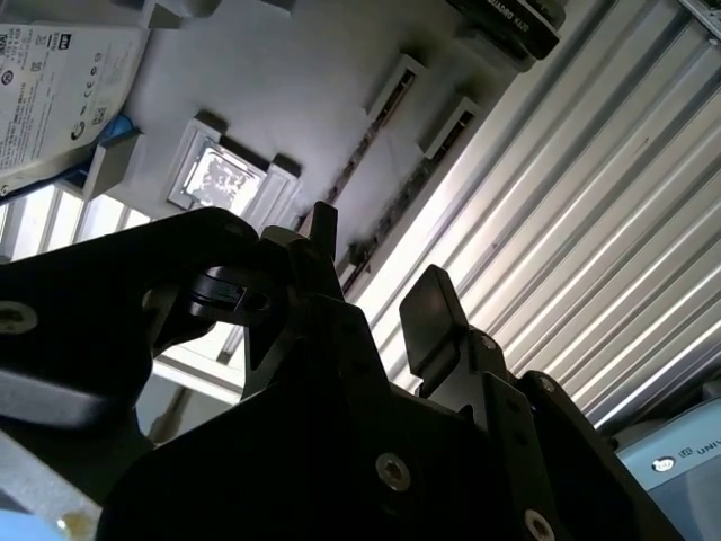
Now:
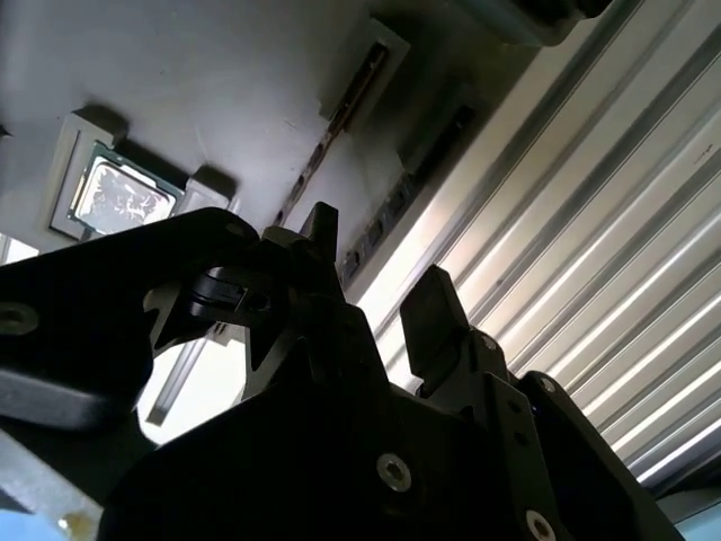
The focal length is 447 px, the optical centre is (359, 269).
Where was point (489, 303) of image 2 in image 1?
[486, 263]
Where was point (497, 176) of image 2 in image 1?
[491, 162]
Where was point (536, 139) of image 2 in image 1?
[519, 134]
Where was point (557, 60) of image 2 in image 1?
[532, 78]
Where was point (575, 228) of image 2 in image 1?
[550, 201]
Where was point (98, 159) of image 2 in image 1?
[208, 149]
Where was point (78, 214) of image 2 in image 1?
[189, 190]
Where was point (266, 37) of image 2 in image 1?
[328, 64]
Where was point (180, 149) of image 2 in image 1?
[263, 143]
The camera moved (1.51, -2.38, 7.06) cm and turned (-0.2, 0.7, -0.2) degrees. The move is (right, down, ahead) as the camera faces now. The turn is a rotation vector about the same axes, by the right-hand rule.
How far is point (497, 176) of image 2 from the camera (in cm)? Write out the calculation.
In image 1: (491, 162)
Lens distortion: small
Corrected for the turn = (491, 162) rotated by (0.2, -0.7, 0.2) degrees = (486, 161)
Disparity in y = 161 - 176 = -15 px
Pixels from centre = 161 - 269 = -108 px
Depth = (focal length * move down - pixels from centre * move ahead) / disparity = (447 * (-2.38) - (-108) * 7.06) / (-15) = (-1063.86 - (-762.48)) / (-15) = -301.38 / (-15) = 20.1 cm
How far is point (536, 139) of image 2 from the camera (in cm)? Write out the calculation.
In image 1: (519, 134)
Lens distortion: small
Corrected for the turn = (519, 134) rotated by (0.2, -0.7, 0.2) degrees = (514, 133)
Disparity in x = 514 - 536 = -22 px
Pixels from centre = 514 - 359 = 155 px
Depth = (focal length * move right - pixels from centre * move ahead) / disparity = (447 * 1.51 - 155 * 7.06) / (-22) = (674.97 - 1094.3) / (-22) = -419.33 / (-22) = 19.1 cm
